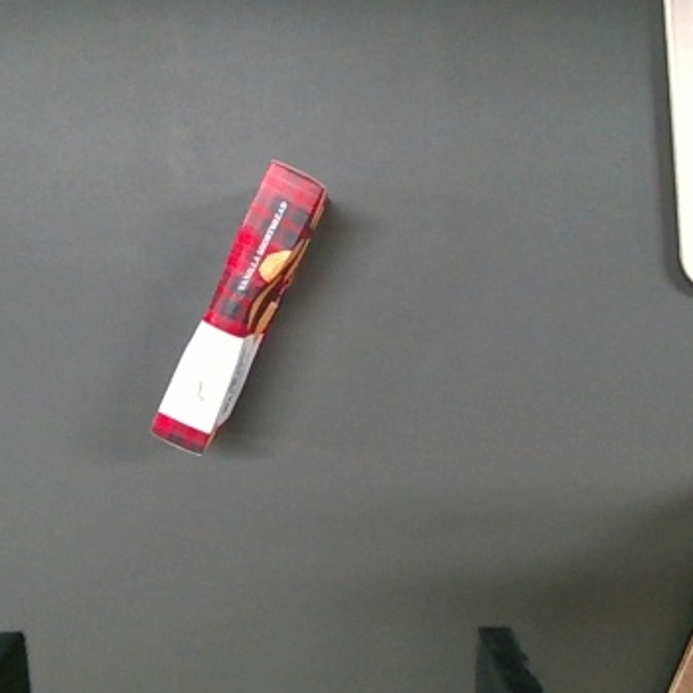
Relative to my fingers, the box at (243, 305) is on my left.
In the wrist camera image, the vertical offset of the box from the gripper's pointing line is 4.9 cm up.
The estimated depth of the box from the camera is 52.6 cm.
